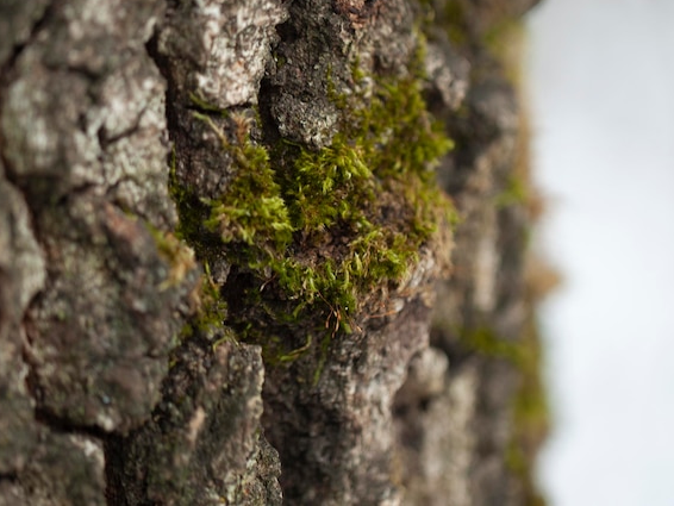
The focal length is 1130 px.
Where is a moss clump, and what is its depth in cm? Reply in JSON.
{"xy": [330, 205], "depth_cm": 25.6}
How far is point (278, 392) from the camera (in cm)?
26.9
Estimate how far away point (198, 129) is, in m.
0.242
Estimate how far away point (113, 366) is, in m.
0.231
